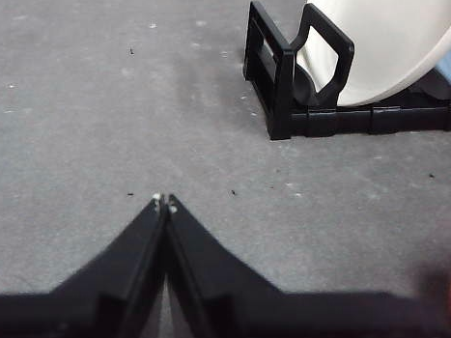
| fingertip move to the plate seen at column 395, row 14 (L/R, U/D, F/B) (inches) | 7.5 to the right, 1.1 up, 10.2 forward |
